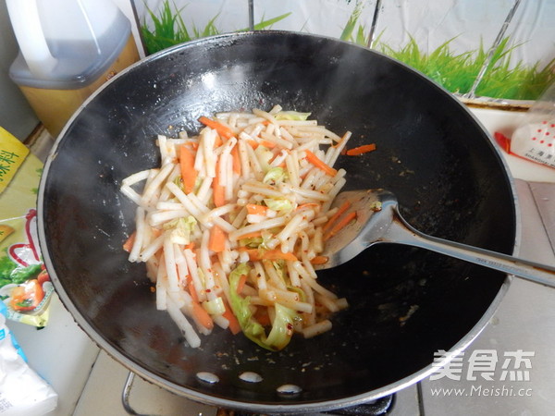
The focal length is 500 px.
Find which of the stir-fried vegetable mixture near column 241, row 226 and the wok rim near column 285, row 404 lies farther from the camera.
The stir-fried vegetable mixture.
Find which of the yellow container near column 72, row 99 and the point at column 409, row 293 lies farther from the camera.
The yellow container near column 72, row 99.
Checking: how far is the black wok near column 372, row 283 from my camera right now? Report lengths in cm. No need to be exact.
40cm.
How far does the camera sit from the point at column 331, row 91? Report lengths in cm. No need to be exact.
45cm.
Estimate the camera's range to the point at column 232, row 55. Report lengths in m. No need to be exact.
0.43m.
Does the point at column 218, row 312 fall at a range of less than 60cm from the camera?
Yep.
